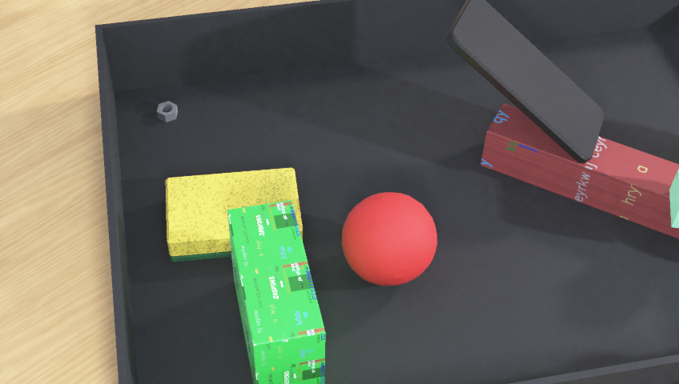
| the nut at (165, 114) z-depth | 86.8 centimeters. |
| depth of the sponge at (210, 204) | 77.9 centimeters. |
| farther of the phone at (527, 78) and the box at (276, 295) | The phone. |
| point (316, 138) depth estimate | 86.4 centimeters. |
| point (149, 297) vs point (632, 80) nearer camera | Point (149, 297). |
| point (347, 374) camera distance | 71.2 centimeters. |
